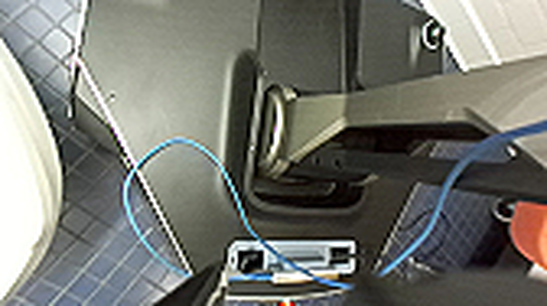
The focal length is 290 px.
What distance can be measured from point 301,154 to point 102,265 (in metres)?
0.58

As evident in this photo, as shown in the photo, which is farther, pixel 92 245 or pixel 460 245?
pixel 460 245

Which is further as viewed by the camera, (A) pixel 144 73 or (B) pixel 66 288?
(B) pixel 66 288

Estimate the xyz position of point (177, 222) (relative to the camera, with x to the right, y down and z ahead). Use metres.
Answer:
(-0.122, 0.083, 0.390)

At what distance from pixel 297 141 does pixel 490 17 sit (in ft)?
3.19

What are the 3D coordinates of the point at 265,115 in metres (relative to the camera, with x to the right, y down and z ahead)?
(-0.005, -0.062, 0.396)

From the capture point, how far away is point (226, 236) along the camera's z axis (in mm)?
414

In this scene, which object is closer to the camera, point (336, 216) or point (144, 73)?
point (144, 73)

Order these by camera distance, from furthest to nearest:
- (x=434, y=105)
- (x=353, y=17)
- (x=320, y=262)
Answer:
(x=353, y=17), (x=320, y=262), (x=434, y=105)

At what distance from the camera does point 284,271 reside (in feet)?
1.35

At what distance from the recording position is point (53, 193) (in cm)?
26.6

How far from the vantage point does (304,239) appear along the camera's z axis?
1.516ft

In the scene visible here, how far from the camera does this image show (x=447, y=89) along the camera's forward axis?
196 millimetres

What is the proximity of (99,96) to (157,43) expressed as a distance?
0.342ft

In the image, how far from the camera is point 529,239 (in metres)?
0.30

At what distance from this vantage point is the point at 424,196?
1.07 metres

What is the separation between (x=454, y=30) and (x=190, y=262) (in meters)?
1.14

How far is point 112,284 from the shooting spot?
66.3 cm

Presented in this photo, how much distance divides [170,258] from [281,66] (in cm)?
51.8

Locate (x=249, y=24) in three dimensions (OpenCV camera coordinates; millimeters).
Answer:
(-30, -207, 441)

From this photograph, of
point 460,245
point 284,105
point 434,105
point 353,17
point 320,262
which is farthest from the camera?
point 460,245

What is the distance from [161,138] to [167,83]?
3.00 inches

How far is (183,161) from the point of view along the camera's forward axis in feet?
1.30
